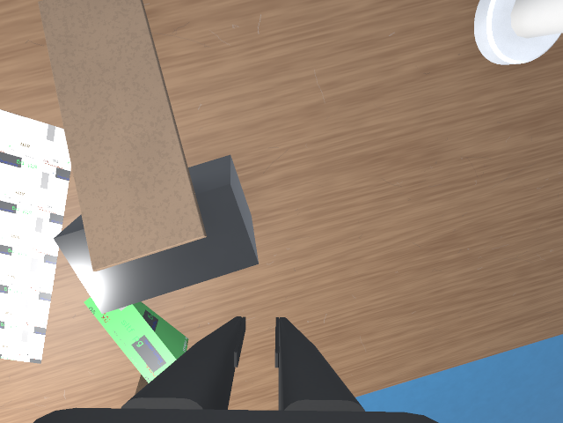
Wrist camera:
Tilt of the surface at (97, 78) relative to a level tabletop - 33 deg
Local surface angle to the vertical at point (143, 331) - 69 deg
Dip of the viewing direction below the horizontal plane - 67 deg
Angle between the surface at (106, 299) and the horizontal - 0 deg
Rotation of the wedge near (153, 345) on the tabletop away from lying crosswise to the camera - 53 deg
